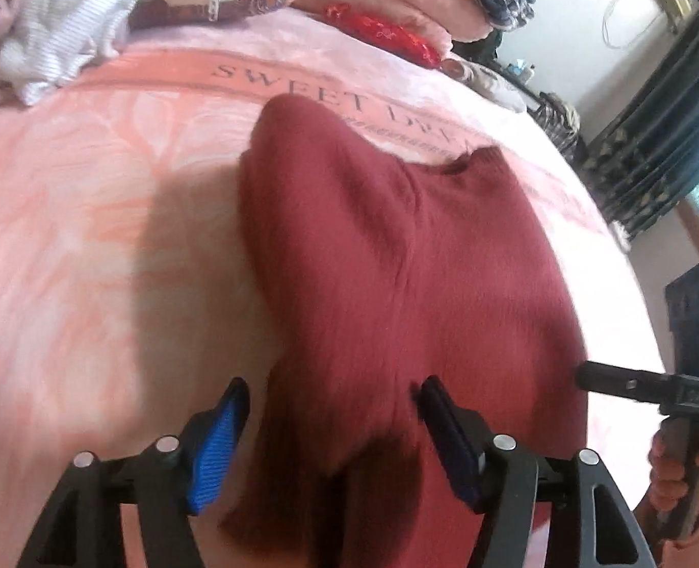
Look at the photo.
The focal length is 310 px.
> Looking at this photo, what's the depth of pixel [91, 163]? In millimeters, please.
165 mm
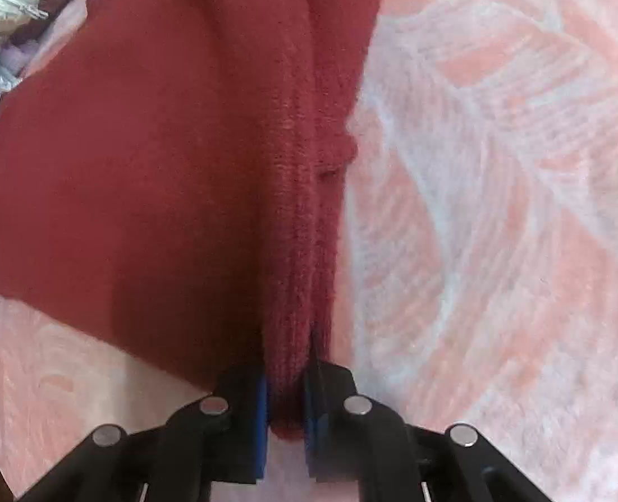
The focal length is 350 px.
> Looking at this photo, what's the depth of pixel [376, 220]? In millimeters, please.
124 mm
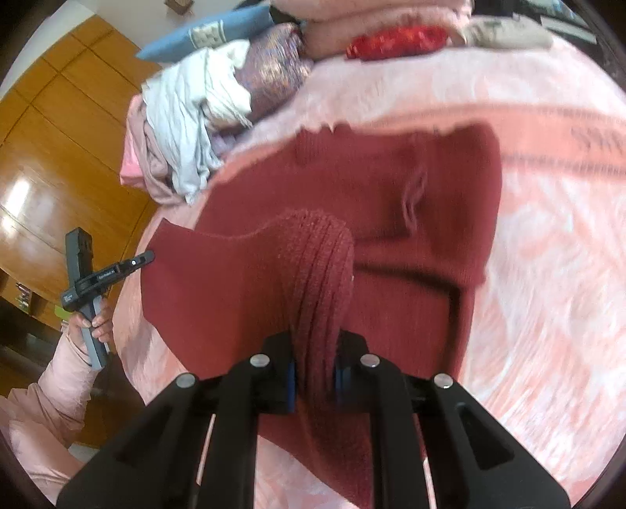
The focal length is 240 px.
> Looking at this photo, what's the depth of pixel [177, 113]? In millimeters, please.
466 mm
